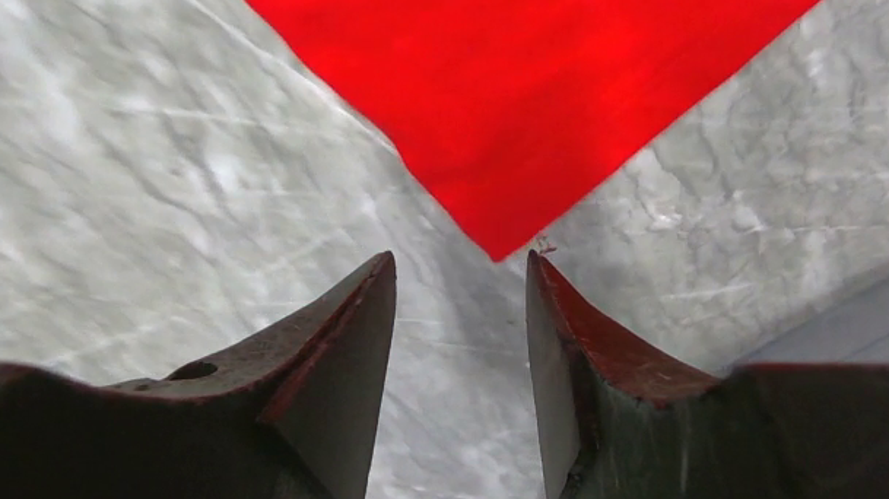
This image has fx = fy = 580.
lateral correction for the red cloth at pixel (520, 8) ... right
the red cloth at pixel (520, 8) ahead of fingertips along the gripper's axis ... 50 mm
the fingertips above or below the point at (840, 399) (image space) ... above
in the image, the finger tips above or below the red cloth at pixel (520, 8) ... below
